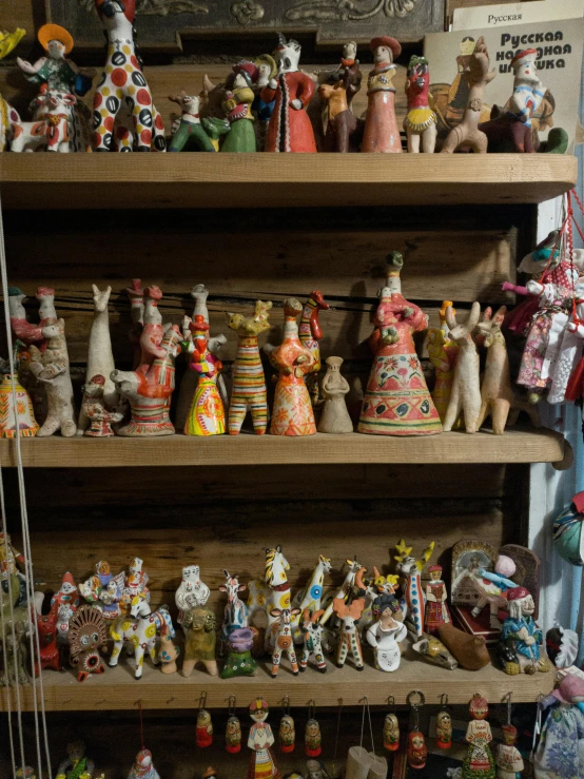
Estimate the actual length of the figurine of woman in red dress @ column 396, row 366. Use a full sentence. -> The real-world length of the figurine of woman in red dress @ column 396, row 366 comes to approximately 7.8 inches.
how big is the ceramic horse figurine @ column 249, row 371 lengthwise
Use a full sentence. -> The length of the ceramic horse figurine @ column 249, row 371 is about 5.9 inches.
Okay, and how long is the figurine with orange hat @ column 206, row 386? Use a full sentence. -> The true length of the figurine with orange hat @ column 206, row 386, not its pixel size, is 5.2 inches.
how long is the thing, the deer figurine @ column 464, row 373
Use a full sentence. -> At full length, the deer figurine @ column 464, row 373 measures close to 5.6 inches.
Please tell me the depth of the figurine with orange hat @ column 206, row 386 as seen from the camera. Use a full sentence. -> The range from the camera to the figurine with orange hat @ column 206, row 386 is 35.2 inches.
I'd like the distance from the camera to the deer figurine @ column 464, row 373. Use a full sentence. -> From where the picture was taken, the deer figurine @ column 464, row 373 is about 35.1 inches away.
